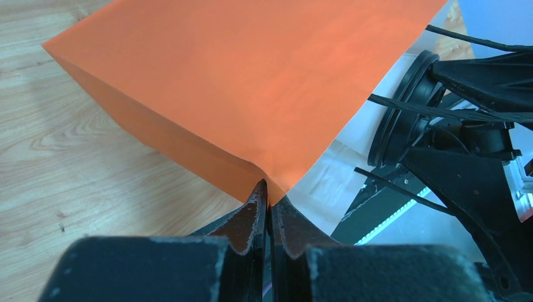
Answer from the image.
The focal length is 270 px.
gripper tip distance to the orange paper bag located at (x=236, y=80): 61 mm
